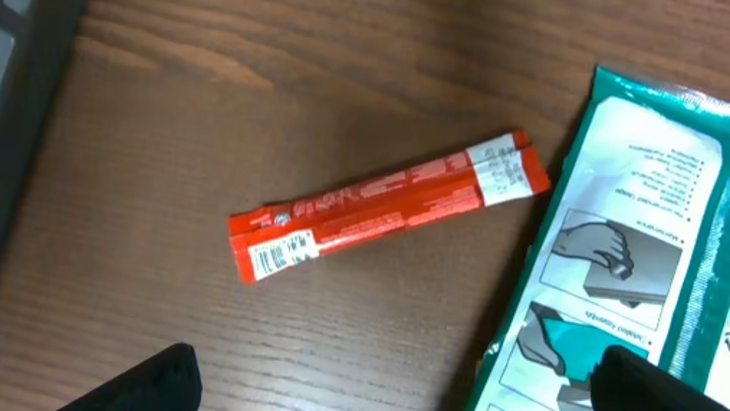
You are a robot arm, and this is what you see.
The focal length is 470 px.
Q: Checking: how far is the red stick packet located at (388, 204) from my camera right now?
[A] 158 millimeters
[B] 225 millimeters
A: [B] 225 millimeters
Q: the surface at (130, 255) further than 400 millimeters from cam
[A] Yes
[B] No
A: [B] No
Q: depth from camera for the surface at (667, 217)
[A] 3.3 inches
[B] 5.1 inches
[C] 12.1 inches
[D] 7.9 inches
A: [D] 7.9 inches
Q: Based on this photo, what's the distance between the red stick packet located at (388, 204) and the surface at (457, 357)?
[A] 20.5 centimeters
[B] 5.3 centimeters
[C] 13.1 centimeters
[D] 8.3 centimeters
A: [D] 8.3 centimeters
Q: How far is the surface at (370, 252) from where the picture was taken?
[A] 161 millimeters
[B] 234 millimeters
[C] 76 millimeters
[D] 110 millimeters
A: [B] 234 millimeters
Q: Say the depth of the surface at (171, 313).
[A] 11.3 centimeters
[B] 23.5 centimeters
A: [B] 23.5 centimeters
